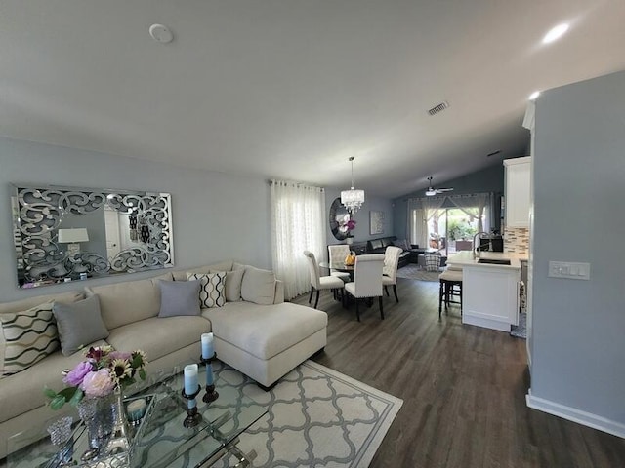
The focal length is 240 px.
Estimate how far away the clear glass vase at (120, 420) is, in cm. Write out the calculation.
Edges: (121, 388), (110, 454)
Actual span ≈ 35.8 cm
Apparent span = √((121 − 110)² + (454 − 388)²) = 67 px
Distance from the camera = focal length × actual span ÷ apparent span = 240 × 35.8 ÷ 67 = 128.2 cm
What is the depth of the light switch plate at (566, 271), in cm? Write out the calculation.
Edges: (548, 269), (590, 271)
Actual span ≈ 31.2 cm
Apparent span = √((590 − 548)² + (271 − 269)²) = 42 px
Distance from the camera = focal length × actual span ÷ apparent span = 240 × 31.2 ÷ 42 = 178.3 cm
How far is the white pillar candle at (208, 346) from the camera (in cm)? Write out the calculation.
Edges: (206, 333), (208, 359)
Actual span ≈ 18.4 cm
Apparent span = √((208 − 206)² + (359 − 333)²) = 26 px
Distance from the camera = focal length × actual span ÷ apparent span = 240 × 18.4 ÷ 26 = 169.8 cm
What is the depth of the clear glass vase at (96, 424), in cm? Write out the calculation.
Edges: (88, 399), (91, 460)
Actual span ≈ 30.8 cm
Apparent span = √((91 − 88)² + (460 − 399)²) = 61 px
Distance from the camera = focal length × actual span ÷ apparent span = 240 × 30.8 ÷ 61 = 121.2 cm
